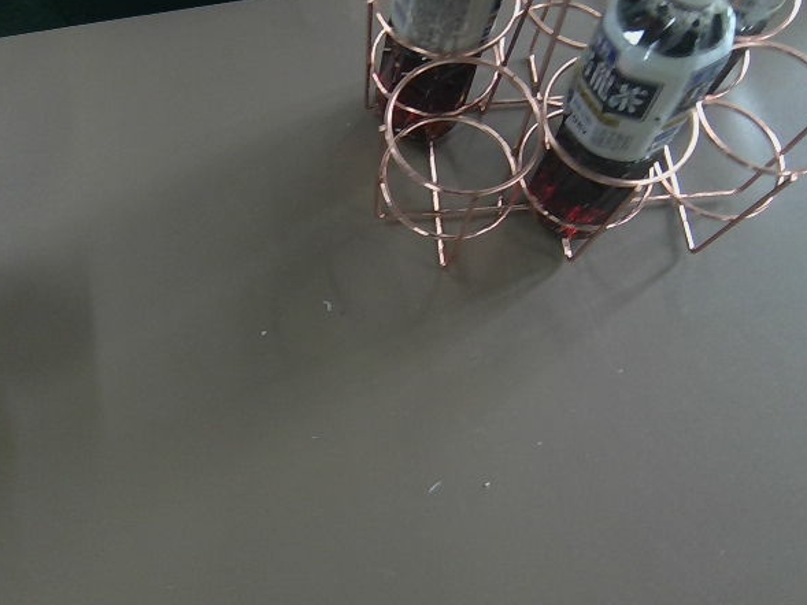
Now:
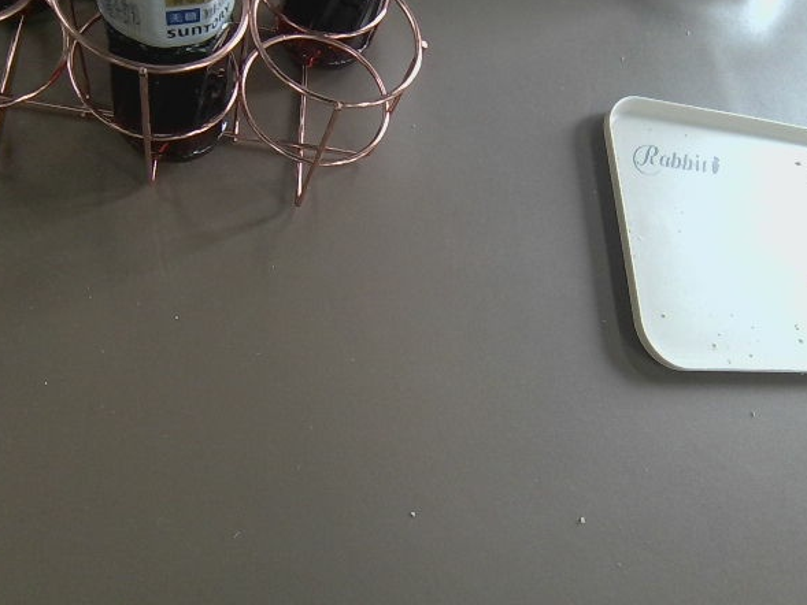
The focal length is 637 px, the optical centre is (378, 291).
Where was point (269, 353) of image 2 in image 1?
[706, 389]
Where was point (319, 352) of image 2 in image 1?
[748, 380]
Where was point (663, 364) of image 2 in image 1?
out of view
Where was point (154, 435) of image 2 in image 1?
[637, 474]
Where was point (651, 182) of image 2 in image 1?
out of view
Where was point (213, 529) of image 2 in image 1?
[707, 546]
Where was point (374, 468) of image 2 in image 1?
out of view
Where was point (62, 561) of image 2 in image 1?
[601, 586]
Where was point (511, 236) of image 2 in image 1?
out of view
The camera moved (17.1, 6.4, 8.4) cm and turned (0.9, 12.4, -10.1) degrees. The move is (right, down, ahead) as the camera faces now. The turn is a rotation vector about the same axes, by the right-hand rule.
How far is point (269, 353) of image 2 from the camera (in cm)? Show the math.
Match in image 1: (706, 389)
Lens distortion: small
With the camera's turn undone = (706, 389) rotated by (-0.9, -12.4, 10.1) degrees = (527, 432)
Disparity in x = 527 − 269 = 258 px
Pixels from centre = 527 − 378 = 149 px
Depth = (focal length × move right − pixels from centre × move ahead) / disparity = (637 × 17.1 − 149 × 8.4) / 258 = (10892.7 − 1251.6) / 258 = 9641.1 / 258 = 37.4 cm
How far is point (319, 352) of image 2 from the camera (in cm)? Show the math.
Match in image 1: (748, 380)
Lens distortion: small
With the camera's turn undone = (748, 380) rotated by (-0.9, -12.4, 10.1) degrees = (564, 428)
Disparity in x = 564 − 319 = 245 px
Pixels from centre = 564 − 378 = 186 px
Depth = (focal length × move right − pixels from centre × move ahead) / disparity = (637 × 17.1 − 186 × 8.4) / 245 = (10892.7 − 1562.4) / 245 = 9330.3 / 245 = 38.1 cm
